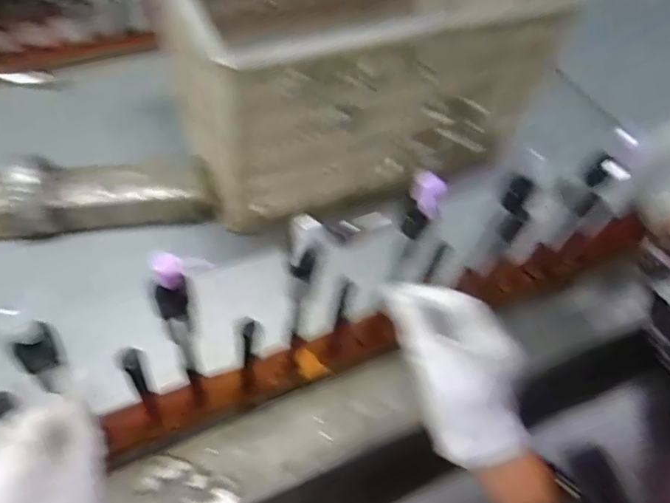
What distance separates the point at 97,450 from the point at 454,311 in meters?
0.268

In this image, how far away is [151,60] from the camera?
810 mm

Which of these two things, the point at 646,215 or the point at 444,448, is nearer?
the point at 444,448

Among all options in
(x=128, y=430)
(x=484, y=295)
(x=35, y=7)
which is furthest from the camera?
(x=35, y=7)

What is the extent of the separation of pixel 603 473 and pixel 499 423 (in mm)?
78

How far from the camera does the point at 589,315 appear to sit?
82.7 centimetres

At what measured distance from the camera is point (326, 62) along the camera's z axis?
91.4 cm

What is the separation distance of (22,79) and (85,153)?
0.135 meters

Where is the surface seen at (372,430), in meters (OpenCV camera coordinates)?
(0.040, 0.199, 0.572)

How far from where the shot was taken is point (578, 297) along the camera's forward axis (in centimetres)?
82.9

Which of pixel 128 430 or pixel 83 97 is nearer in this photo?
pixel 128 430

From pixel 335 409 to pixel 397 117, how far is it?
0.538 meters

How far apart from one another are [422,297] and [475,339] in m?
0.049

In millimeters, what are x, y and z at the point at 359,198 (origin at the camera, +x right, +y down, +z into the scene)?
(34, -74, 761)

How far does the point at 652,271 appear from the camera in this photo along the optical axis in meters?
0.534

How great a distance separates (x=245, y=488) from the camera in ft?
1.689

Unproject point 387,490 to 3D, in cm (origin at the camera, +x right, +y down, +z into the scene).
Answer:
(7.7, 35.4, 76.2)

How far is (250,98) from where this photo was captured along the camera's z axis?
742 millimetres

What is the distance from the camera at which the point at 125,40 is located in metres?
0.830

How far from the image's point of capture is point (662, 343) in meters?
0.474

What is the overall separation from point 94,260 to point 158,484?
0.420m

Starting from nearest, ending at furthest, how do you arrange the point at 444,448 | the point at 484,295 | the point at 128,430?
the point at 444,448, the point at 128,430, the point at 484,295

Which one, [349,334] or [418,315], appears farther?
[349,334]
